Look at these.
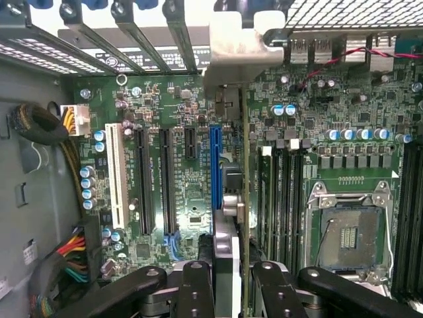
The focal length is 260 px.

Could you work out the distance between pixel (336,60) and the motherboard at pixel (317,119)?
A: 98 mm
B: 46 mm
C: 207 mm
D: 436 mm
B
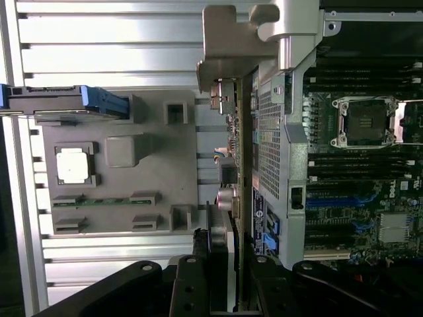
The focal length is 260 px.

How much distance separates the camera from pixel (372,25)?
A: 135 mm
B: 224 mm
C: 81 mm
B
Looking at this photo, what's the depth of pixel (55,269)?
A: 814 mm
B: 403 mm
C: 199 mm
B
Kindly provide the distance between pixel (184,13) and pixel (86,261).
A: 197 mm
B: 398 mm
B
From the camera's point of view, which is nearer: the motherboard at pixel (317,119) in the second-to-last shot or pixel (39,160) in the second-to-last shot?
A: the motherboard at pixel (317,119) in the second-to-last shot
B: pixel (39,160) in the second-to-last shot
B
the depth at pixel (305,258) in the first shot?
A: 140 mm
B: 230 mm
B
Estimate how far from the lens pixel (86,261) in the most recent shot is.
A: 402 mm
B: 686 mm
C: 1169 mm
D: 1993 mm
A
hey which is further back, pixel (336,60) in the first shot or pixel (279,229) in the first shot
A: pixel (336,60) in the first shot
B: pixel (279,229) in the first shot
B
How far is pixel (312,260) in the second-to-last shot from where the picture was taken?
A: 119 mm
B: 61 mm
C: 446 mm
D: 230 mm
D
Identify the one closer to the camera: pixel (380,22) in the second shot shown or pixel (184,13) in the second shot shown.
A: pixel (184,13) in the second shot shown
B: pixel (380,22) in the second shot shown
B
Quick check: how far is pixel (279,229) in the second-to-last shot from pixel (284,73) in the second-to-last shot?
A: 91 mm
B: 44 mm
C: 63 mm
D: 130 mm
D
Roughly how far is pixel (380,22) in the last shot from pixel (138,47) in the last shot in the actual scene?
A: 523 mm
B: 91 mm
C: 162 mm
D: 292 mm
D
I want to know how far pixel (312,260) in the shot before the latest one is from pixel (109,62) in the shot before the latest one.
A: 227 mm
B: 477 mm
A
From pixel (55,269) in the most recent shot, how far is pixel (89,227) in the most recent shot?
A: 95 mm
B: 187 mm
A
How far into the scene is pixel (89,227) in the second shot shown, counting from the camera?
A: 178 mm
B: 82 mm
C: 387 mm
C
